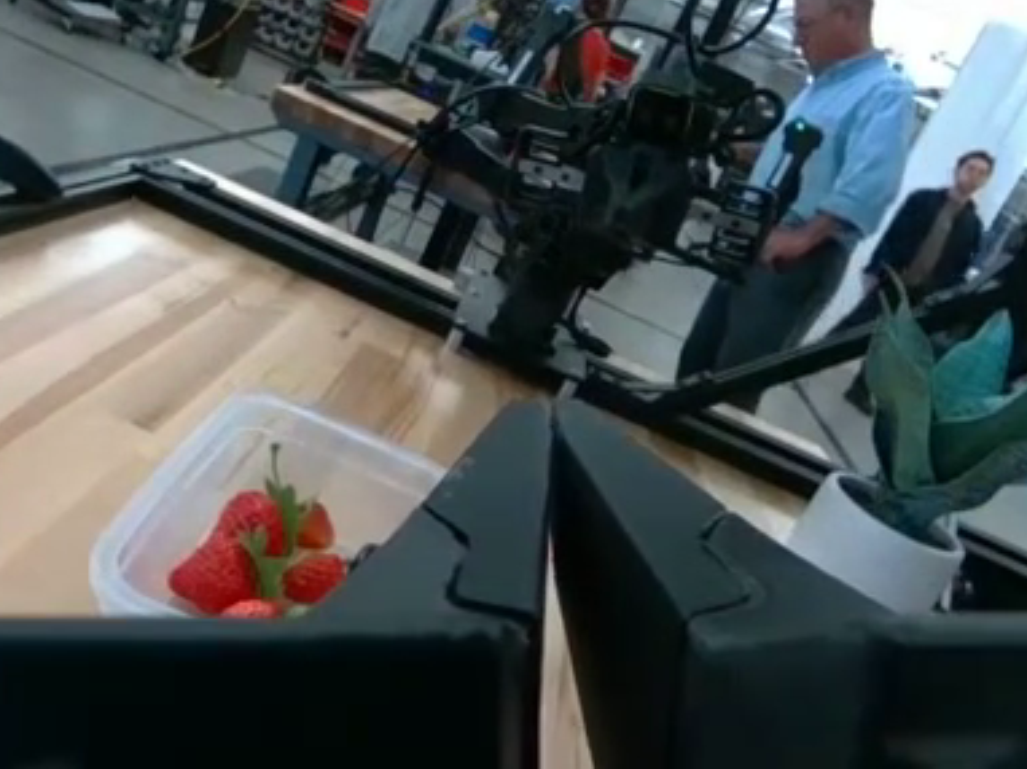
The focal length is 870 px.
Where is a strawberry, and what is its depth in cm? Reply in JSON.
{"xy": [305, 571], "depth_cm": 35.4}
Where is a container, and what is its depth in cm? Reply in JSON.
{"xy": [348, 469], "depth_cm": 43.7}
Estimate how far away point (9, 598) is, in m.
0.319
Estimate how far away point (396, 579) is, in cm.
6.2
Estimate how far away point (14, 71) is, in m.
4.052
